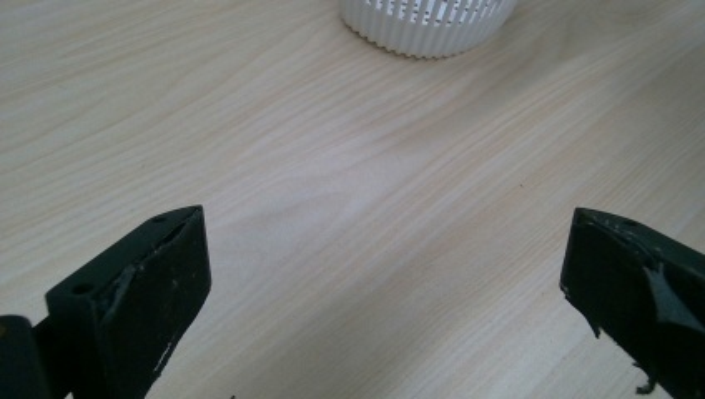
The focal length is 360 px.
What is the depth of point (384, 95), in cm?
24.3
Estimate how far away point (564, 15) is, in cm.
30.0
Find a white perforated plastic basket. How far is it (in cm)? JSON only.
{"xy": [419, 29], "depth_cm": 23.5}
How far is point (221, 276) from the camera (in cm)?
18.0
